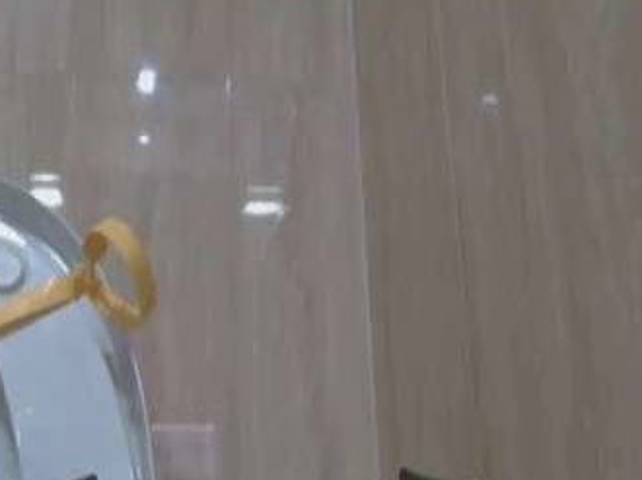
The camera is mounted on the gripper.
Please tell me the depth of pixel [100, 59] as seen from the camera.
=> around 85.6 cm
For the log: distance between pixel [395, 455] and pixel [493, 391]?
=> around 21.9 cm
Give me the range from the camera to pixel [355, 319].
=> around 85.0 cm
